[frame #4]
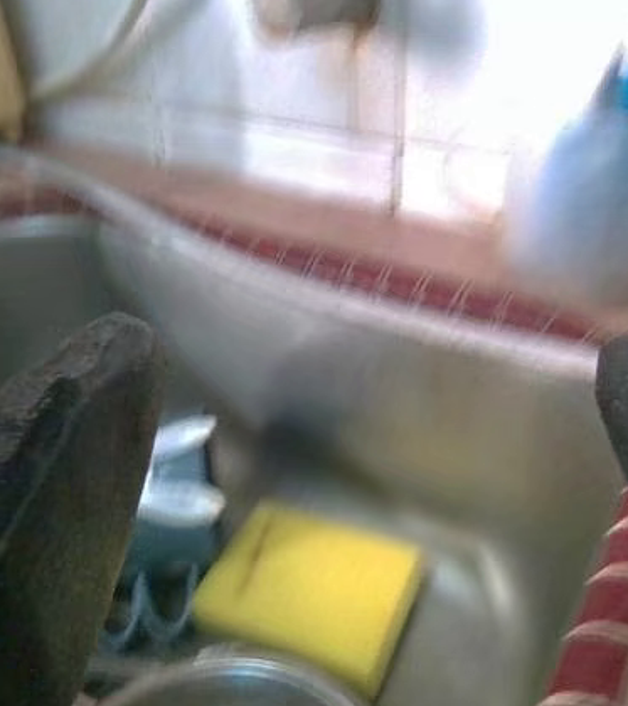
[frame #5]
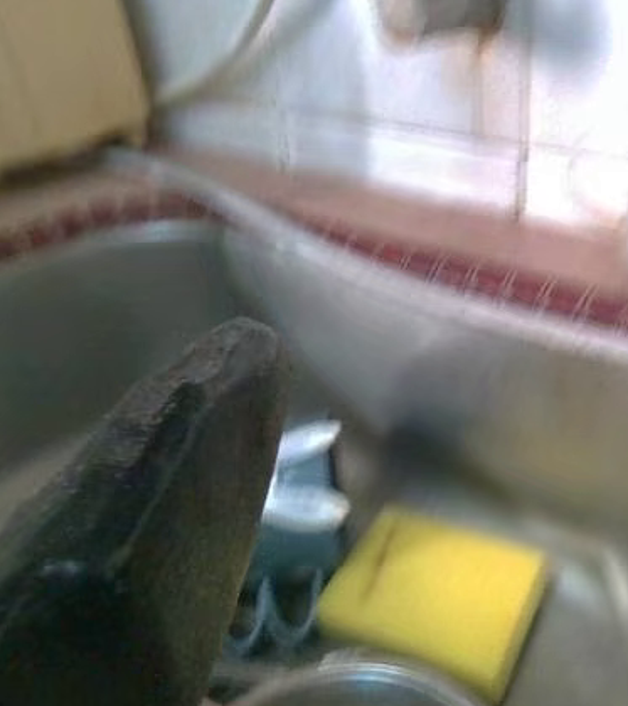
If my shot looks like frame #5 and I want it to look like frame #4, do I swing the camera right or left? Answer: right
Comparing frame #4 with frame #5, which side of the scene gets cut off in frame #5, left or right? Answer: right
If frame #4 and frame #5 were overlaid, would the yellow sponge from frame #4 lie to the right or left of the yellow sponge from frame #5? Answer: left
